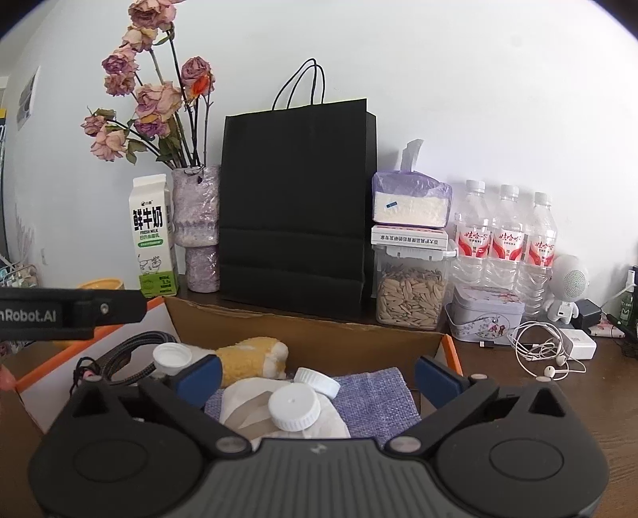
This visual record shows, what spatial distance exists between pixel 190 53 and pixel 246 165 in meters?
0.421

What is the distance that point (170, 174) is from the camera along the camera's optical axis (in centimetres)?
62.0

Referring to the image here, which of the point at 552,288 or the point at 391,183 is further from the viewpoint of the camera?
the point at 552,288

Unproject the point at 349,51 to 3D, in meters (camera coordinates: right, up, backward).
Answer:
(0.055, 0.437, -0.419)

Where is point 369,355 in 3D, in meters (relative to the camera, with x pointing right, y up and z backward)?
(0.049, -0.067, -0.285)

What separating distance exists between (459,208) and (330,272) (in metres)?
0.238

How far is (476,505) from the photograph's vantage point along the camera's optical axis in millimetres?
35

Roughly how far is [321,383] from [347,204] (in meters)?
0.289

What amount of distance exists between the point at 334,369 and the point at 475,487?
0.267 m

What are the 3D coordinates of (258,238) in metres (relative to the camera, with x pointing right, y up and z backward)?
(-0.101, 0.080, -0.473)

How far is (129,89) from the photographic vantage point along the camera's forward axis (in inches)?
15.74

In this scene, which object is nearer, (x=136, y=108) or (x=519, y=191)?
(x=136, y=108)

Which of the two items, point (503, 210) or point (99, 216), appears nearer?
point (503, 210)

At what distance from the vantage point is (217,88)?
0.514 meters

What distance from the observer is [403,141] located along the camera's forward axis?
1.482 ft

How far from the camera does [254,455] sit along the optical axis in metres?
0.052

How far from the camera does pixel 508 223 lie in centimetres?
40.6

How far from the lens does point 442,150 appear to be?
434 mm

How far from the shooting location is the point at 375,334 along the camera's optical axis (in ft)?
0.904

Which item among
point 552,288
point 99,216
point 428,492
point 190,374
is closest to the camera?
point 428,492

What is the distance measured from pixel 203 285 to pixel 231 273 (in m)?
0.080

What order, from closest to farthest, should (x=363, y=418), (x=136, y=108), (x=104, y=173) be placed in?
(x=363, y=418) → (x=136, y=108) → (x=104, y=173)

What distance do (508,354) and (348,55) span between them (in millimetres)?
567
